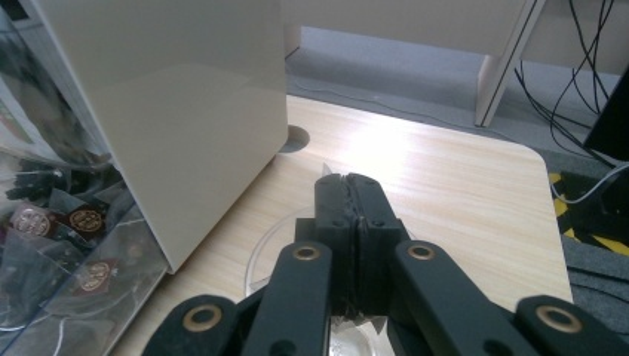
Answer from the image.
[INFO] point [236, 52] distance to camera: 19 centimetres
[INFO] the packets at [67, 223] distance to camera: 18 centimetres
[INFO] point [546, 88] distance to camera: 174 centimetres
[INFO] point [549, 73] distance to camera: 187 centimetres
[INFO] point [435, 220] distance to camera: 26 centimetres
